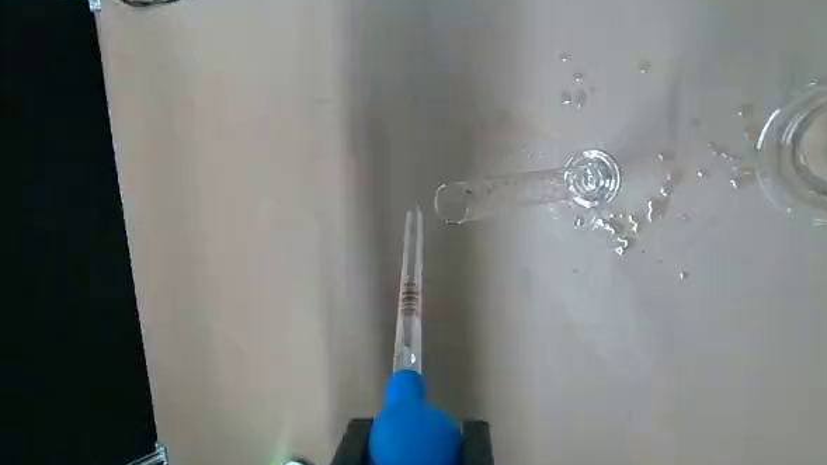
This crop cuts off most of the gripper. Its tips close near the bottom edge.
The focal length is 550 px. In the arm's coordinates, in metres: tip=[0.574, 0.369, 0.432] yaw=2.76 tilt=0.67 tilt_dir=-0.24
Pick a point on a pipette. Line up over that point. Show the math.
Pipette: at (410, 288)
Going straight down, the gripper lands at: (738, 234)
Gap right in the image: about -0.053 m
Gap up in the image: about 0.026 m (as if seen from straight overhead; perspective puts the point's pixel below the landing spot)
Image right, in the arm's axes = (cos(yaw), sin(yaw)) = (cos(2.76), sin(2.76)) = (-0.928, 0.372)
Image up, in the arm's axes = (-sin(yaw), cos(yaw)) = (-0.372, -0.928)
Move = gap right * image right + gap up * image up = -0.053 * (-0.928, 0.372) + 0.026 * (-0.372, -0.928) = (0.040, -0.044) m
Target = tip + move = (0.574, 0.369) + (0.040, -0.044) = (0.614, 0.325) m
Length of the move = sqrt(0.040^2 + (-0.044)^2) = 0.059 m
Lined up to begin with (within 0.02 m)? 0.059 >= 0.02, so no
